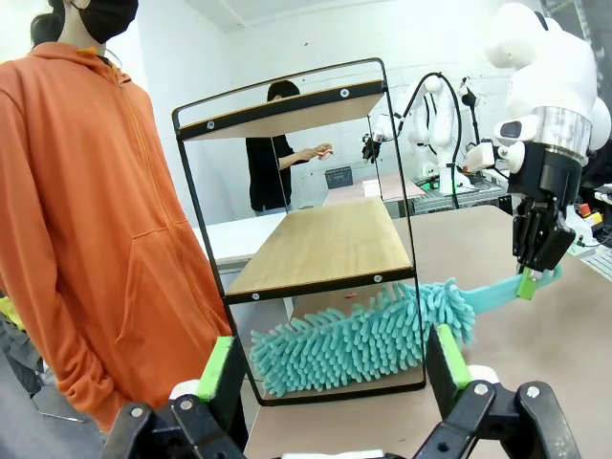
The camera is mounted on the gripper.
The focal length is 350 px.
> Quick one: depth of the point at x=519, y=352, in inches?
About 14.8 in from the camera.
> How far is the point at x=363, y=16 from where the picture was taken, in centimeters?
Maybe 316.1 cm.
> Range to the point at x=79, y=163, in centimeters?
The depth is 42.0 cm.
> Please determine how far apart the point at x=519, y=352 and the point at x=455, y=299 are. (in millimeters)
approx 132 mm
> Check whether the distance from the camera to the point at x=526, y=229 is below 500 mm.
yes
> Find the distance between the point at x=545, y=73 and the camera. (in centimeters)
Somewhere near 31.8 cm.
